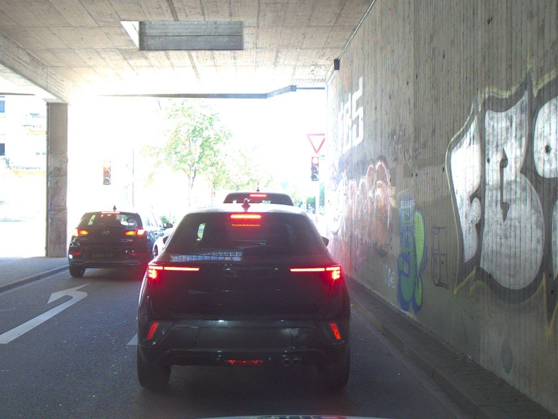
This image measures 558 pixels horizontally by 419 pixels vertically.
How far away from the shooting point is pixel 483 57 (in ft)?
17.7

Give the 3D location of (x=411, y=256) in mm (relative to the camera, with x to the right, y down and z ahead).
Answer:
(1804, 607, 7690)

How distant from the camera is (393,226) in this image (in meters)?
8.69

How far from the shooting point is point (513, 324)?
15.6 feet

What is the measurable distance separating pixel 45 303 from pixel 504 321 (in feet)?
22.3

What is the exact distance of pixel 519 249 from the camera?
4675 mm

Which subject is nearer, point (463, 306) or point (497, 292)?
point (497, 292)

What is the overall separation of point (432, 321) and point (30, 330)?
4.92 m

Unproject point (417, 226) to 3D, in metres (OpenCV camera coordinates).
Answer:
(1.82, 0.22, 7.43)

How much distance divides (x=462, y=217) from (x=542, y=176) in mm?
1619

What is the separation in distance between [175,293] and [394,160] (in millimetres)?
5226

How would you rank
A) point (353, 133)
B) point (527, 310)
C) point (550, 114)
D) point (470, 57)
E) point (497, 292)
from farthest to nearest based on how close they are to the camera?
point (353, 133)
point (470, 57)
point (497, 292)
point (527, 310)
point (550, 114)

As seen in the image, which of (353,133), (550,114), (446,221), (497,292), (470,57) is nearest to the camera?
(550,114)

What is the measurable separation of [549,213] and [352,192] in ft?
25.8

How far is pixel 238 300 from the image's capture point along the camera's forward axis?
433 centimetres

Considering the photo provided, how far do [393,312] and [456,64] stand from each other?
3.48m

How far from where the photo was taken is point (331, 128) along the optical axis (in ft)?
49.3

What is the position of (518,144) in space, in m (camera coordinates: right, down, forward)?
(1.98, -0.51, 4.67)

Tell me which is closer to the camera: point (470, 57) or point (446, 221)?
point (470, 57)

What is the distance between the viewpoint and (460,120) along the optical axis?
600cm

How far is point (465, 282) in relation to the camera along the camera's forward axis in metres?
5.78

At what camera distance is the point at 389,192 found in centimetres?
890

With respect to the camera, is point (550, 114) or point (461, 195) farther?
point (461, 195)
